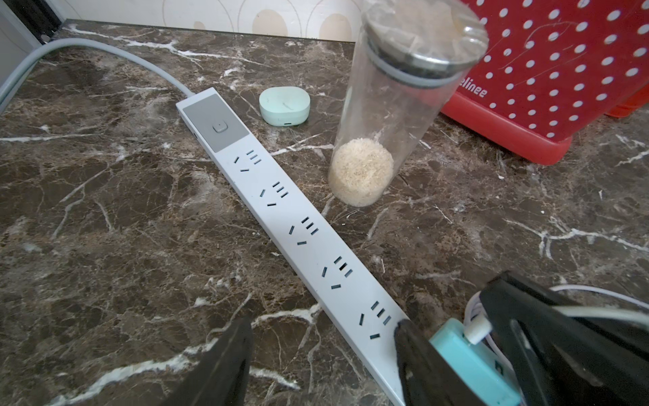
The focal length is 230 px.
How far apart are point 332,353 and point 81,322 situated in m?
0.194

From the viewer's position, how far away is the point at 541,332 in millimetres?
99

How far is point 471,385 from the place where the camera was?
0.405 ft

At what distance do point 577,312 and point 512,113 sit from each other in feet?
0.804

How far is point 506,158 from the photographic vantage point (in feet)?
0.979

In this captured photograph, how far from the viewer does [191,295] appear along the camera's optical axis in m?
0.189

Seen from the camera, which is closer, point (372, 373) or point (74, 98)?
point (372, 373)

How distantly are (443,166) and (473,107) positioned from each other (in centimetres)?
7.7

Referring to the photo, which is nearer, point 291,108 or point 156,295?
point 156,295

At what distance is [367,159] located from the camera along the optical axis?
0.589ft

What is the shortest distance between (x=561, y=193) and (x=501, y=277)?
0.275 metres

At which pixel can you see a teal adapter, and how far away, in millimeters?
(466, 362), 126 millimeters

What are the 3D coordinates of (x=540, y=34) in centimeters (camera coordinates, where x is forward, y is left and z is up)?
(21.0, -20.3, 14.6)

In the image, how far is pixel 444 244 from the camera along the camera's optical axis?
23.6 centimetres

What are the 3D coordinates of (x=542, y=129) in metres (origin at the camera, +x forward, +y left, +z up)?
(0.258, -0.251, 0.078)

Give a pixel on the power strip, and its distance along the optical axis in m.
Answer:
(280, 211), 0.197 m

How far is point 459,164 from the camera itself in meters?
0.285

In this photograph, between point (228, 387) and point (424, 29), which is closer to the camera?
point (228, 387)

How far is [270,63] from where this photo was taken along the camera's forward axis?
0.325m
